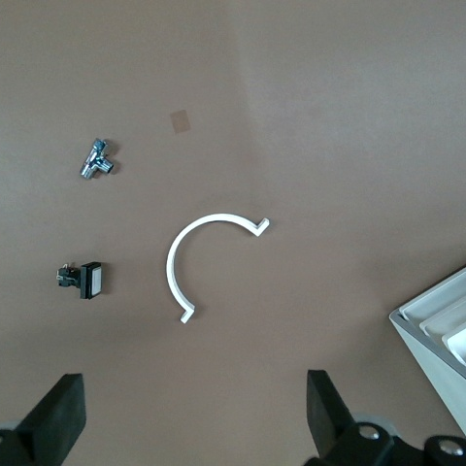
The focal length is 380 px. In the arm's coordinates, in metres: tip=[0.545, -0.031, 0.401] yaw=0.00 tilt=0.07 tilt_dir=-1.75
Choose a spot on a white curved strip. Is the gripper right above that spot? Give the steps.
White curved strip: pixel (216, 217)
Spot straight below the gripper: (218, 236)
Offset right in the picture: about -0.001 m
Offset up in the picture: about 0.028 m
Picture right, in the arm's axes = (cos(yaw), sin(yaw)) = (cos(0.00), sin(0.00)) = (1.000, 0.000)
Picture up, in the arm's axes = (-sin(yaw), cos(yaw)) = (0.000, 1.000)
Move = offset right * picture right + offset up * picture up = -0.001 * (1.000, 0.000) + 0.028 * (0.000, 1.000) = (-0.001, 0.028) m
Target = tip + move = (0.545, -0.031) + (-0.001, 0.028) = (0.544, -0.003) m
Length of the move = sqrt((-0.001)^2 + 0.028^2) = 0.028 m
Lined up (within 0.02 m)? 0.028 >= 0.02, so no
